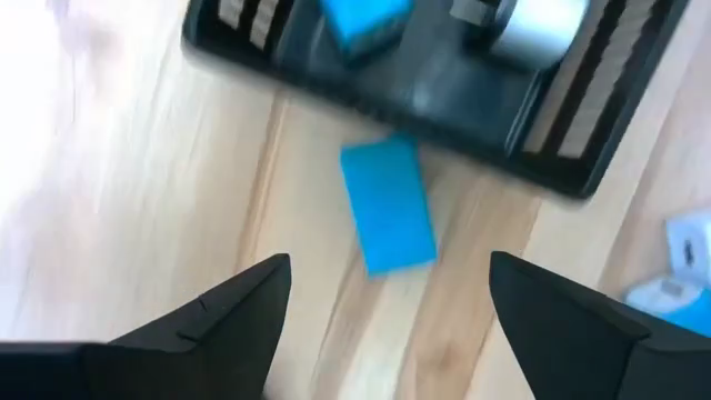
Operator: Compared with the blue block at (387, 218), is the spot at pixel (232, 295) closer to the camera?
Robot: yes
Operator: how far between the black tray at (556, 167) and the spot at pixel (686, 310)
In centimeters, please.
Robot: 9.9 cm
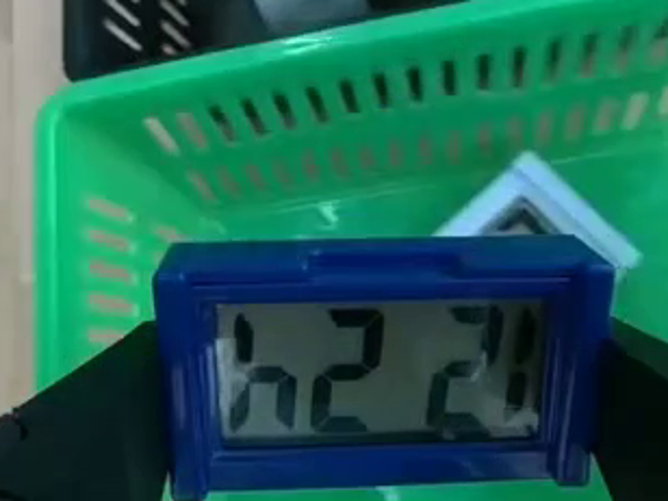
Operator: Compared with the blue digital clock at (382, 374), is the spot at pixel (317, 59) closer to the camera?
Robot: no
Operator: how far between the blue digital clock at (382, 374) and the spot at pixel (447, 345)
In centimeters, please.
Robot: 1.0 cm
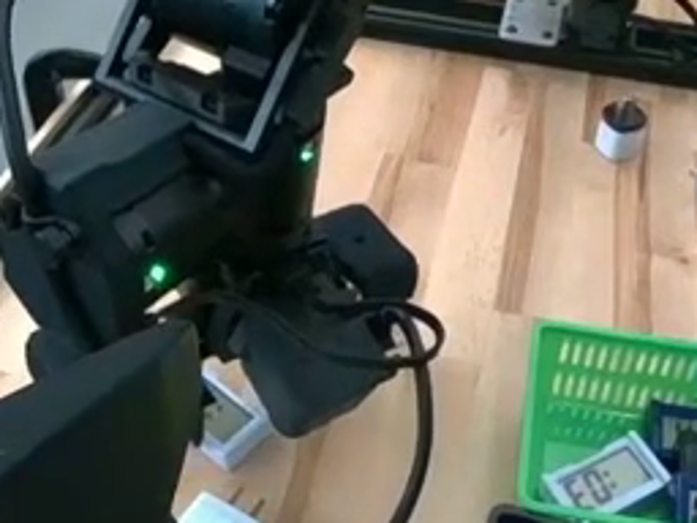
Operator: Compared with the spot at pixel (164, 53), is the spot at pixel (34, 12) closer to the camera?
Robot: no
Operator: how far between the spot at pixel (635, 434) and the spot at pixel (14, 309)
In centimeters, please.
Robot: 37.4 cm
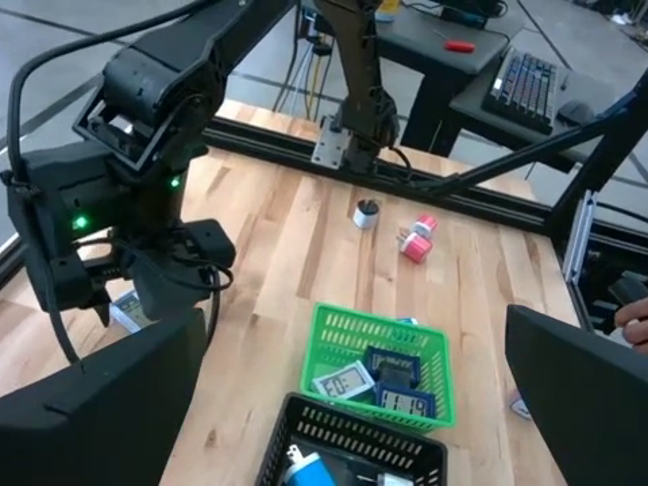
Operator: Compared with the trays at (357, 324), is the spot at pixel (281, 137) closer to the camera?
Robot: no
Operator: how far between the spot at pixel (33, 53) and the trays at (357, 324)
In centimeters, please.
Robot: 304.9 cm
